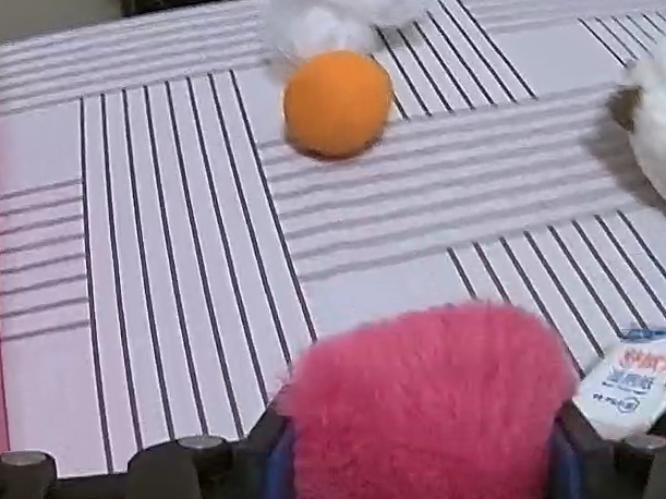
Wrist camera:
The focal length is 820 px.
Vertical direction of the pink pompom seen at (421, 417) from the orange ball in the frame: down
Pushing the orange ball to the pink pompom moves it, in depth from the camera, closer
